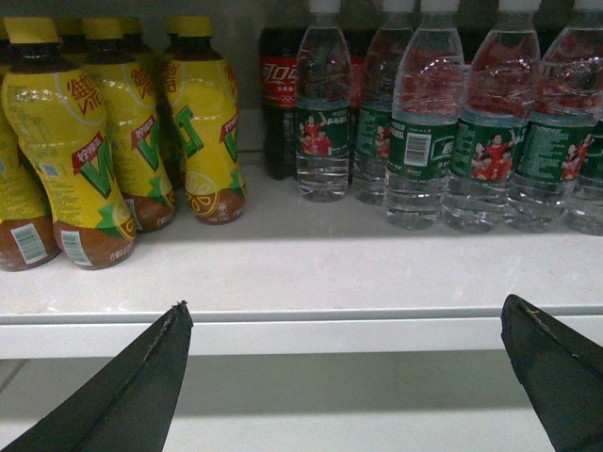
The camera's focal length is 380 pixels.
### Teleop here, how wide is the dark green label seen at column 421, row 148 so I can set the jaws?
1. 100 millimetres
2. 181 millimetres
3. 31 millimetres
4. 56 millimetres
4.

